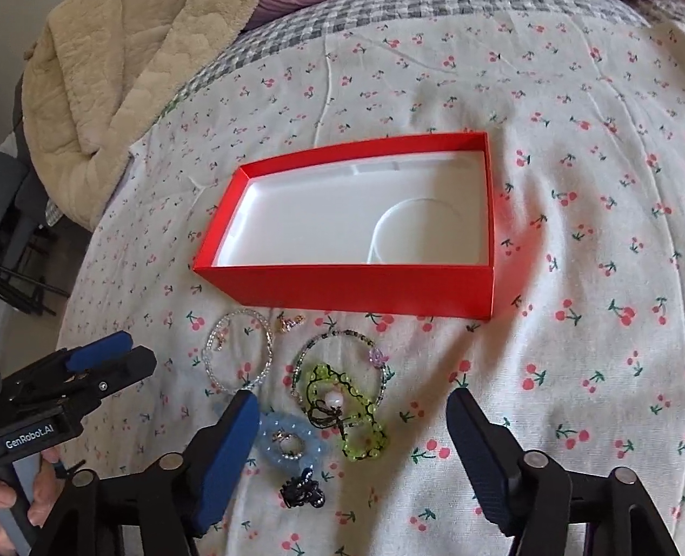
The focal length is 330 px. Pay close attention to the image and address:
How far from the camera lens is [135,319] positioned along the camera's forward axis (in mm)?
292

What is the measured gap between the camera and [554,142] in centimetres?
19.5

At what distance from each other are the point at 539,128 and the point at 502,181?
0.203 feet

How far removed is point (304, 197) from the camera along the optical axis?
0.733ft

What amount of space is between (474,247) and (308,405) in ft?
0.440

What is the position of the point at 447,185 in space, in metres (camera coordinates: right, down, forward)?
(0.060, -0.054, 0.181)

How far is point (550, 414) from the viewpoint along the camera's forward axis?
138mm

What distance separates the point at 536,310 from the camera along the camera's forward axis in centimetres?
16.0

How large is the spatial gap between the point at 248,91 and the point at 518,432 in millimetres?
448

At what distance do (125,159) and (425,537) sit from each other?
2.261ft

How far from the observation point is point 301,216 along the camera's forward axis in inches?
8.53

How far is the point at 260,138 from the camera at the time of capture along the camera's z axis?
0.331 metres

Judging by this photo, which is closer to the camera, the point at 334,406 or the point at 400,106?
the point at 334,406

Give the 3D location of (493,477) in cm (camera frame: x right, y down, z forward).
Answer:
(3.8, 5.0, 6.7)

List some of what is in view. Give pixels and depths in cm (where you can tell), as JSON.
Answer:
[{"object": "beige blanket", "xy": [109, 63]}, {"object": "dark bead bracelet", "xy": [336, 335]}, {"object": "black trinket", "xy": [304, 493], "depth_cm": 16.1}, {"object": "clear bead bracelet", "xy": [268, 344]}]

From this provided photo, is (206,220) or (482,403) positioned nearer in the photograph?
(482,403)

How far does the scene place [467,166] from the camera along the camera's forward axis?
17.8 cm

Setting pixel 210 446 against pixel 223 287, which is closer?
pixel 210 446
